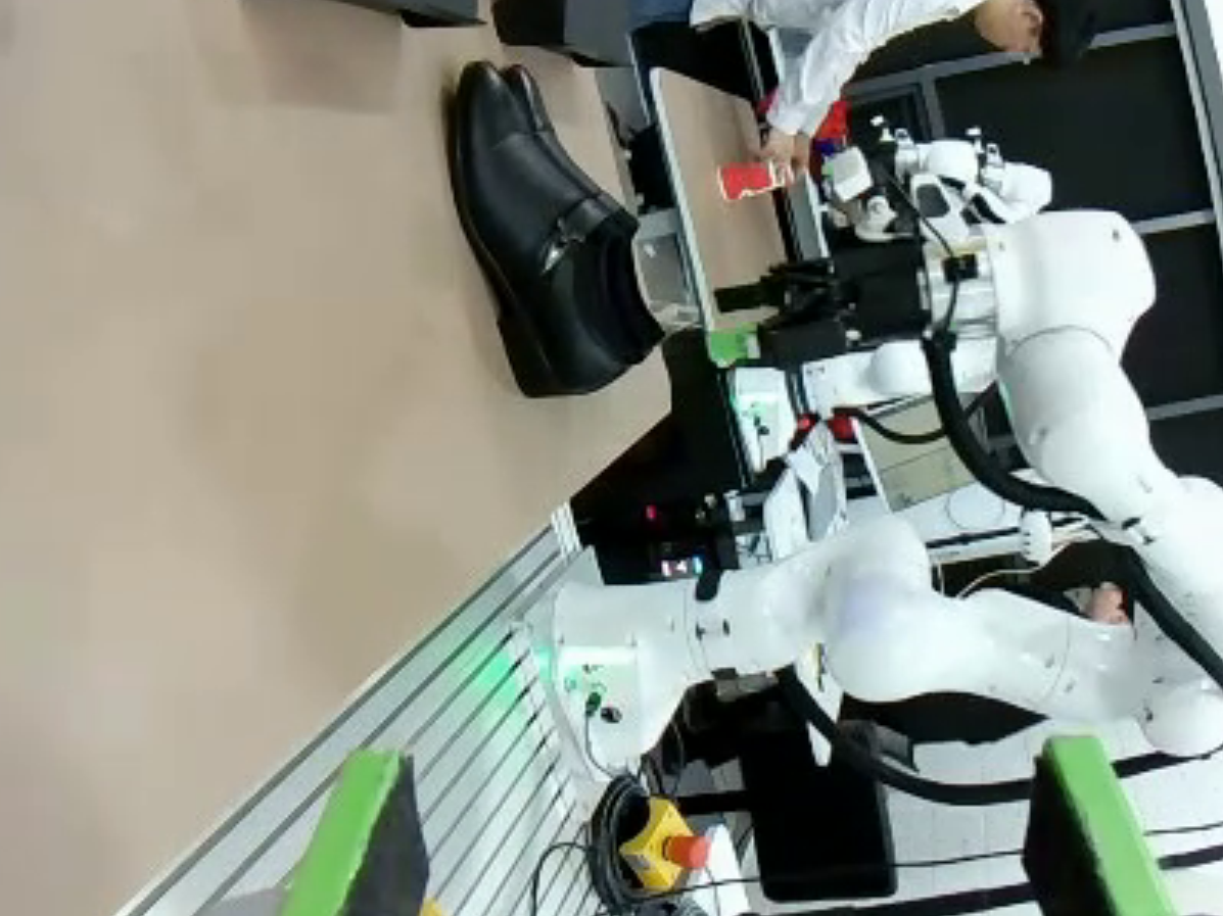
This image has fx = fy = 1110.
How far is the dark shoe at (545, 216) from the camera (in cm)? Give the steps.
Physical size ≈ 26.2 cm
Edge pixels: (495, 70), (603, 386)
Size in pixels = √((603 − 495)² + (386 − 70)²) = 334 px
Depth = focal length × physical size / size in pixels = 1110 × 26.2 / 334 = 87.1 cm
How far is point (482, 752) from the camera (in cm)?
96.0
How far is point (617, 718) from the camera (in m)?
1.128
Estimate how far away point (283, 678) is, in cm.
50.2
